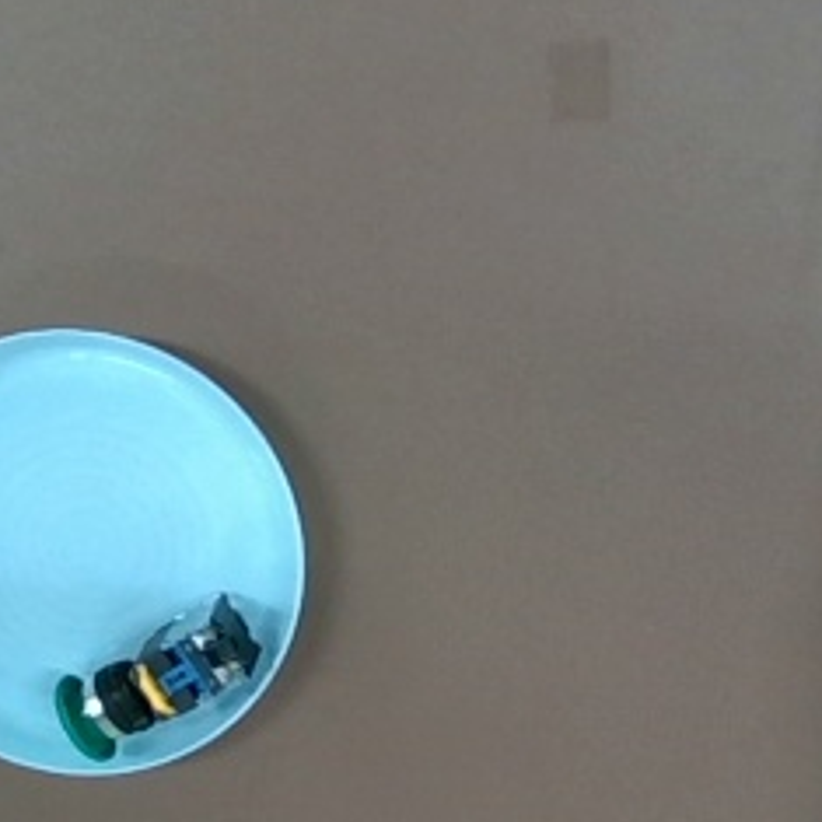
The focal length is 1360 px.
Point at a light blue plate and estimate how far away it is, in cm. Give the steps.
Location: (68, 484)
Edge pixels: (76, 334), (76, 771)
Span in pixels = 771 − 334 = 437 px
Real span ≈ 18.1 cm
Depth = focal length × real span ÷ span in pixels = 1360 × 18.1 ÷ 437 = 56.3 cm
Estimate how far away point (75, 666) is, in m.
0.57
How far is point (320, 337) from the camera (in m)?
0.54
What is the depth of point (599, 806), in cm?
57.3
